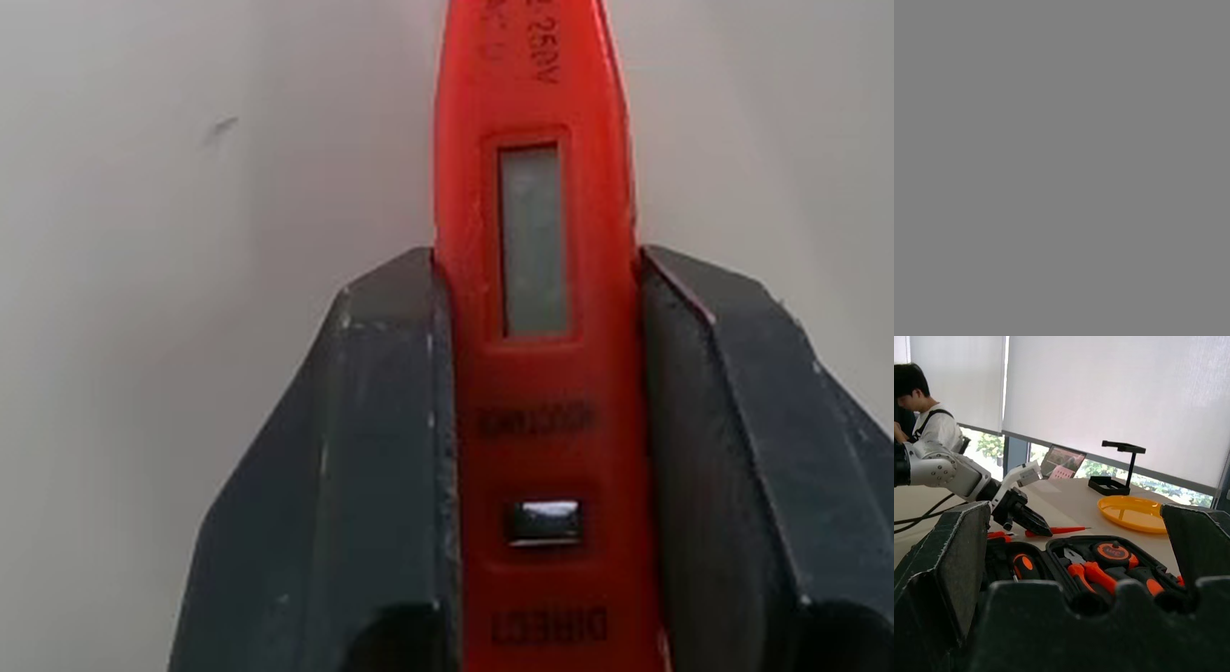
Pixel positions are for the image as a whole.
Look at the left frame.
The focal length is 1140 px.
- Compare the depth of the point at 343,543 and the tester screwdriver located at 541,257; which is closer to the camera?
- The point at 343,543 is nearer the lens.
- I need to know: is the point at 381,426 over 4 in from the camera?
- no
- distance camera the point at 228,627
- 2.4 in.
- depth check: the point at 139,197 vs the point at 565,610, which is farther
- That's the point at 139,197.
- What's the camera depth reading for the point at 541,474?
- Estimated at 3.4 in.
